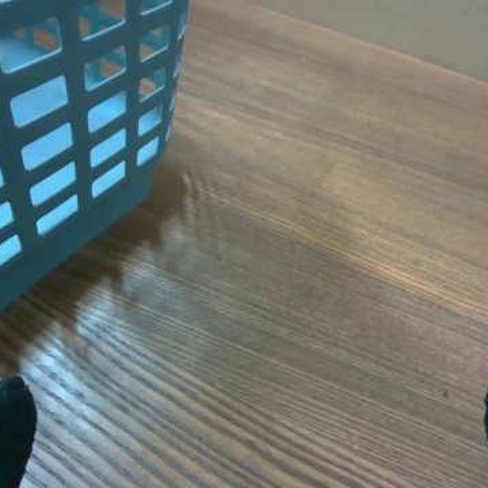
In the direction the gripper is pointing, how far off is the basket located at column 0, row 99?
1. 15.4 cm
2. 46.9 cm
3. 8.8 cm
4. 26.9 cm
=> 3
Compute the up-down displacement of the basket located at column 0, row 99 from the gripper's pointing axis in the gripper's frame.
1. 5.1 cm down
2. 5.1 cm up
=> 2
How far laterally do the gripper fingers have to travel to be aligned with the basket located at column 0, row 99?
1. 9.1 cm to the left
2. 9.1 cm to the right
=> 1
